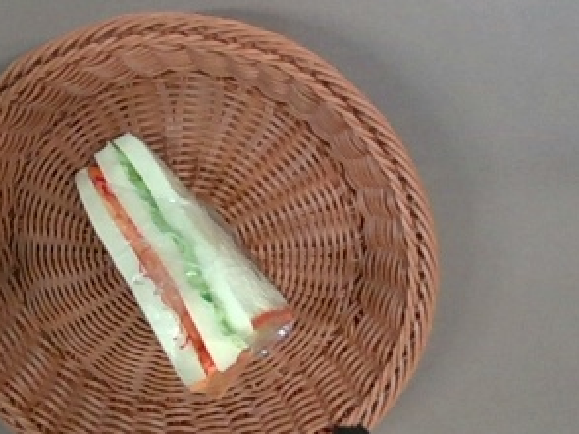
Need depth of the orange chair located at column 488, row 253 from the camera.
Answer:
no orange chair visible
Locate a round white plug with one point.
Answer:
can't see any round white plug
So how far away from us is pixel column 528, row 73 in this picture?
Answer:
about 45.2 cm
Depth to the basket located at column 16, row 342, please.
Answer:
about 47.5 cm
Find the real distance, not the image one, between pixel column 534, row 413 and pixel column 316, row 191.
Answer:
about 20.6 cm
